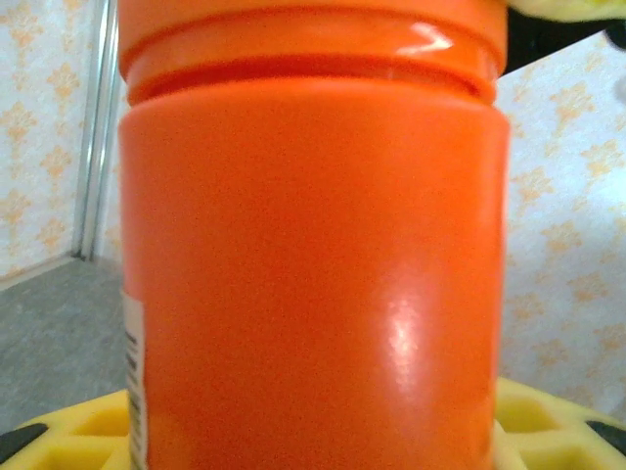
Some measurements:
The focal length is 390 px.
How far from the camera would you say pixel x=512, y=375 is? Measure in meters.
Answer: Estimated at 0.644 m.
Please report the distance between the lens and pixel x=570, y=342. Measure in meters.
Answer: 0.609 m from the camera.
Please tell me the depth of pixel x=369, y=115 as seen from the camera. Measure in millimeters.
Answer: 44 mm, roughly.
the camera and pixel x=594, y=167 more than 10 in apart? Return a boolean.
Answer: true
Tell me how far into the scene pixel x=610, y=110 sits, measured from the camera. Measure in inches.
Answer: That's 20.5 in.
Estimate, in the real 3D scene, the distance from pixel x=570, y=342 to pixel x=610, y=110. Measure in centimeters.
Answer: Somewhere around 35.3 cm.
